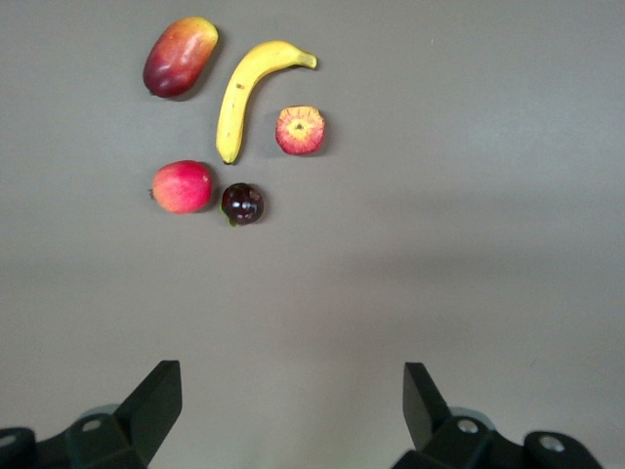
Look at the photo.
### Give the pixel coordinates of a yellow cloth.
can't see any yellow cloth

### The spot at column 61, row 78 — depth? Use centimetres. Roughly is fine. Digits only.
55

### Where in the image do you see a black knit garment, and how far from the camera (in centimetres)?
not visible

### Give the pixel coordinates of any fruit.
column 242, row 203

